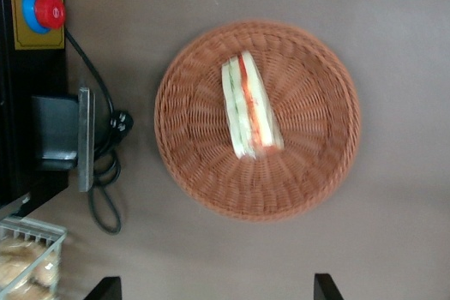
Planning a pinch grasp: is the basket narrower than the 0.2 m finger gap? (Y/N)
N
Which is more close to camera, the sandwich or the basket?
The sandwich is closer to the camera.
